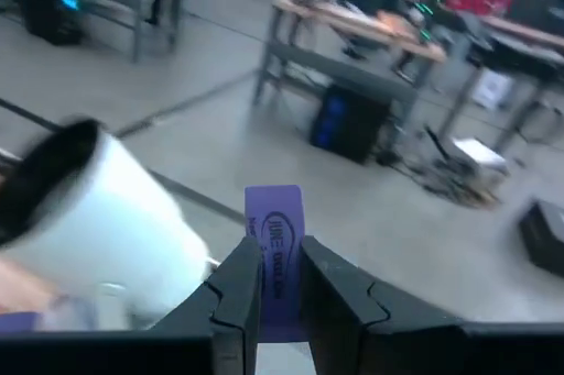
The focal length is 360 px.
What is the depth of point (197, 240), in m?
0.318
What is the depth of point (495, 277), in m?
1.945
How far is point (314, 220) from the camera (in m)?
1.995
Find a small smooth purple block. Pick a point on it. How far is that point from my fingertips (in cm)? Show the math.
Where the fingertips would meet: pixel (285, 256), depth ≈ 10.9 cm
Small smooth purple block: pixel (272, 201), depth ≈ 11.6 cm
Forward = object depth - fingertip depth = 11.6 - 10.9 = 0.7 cm
Right of the fingertips ≈ -0.3 cm
Down from the fingertips ≈ -1.6 cm
Total distance = √(forward² + right² + down²) = √(0.7² + (-0.3)² + (-1.6)²) = 1.8 cm
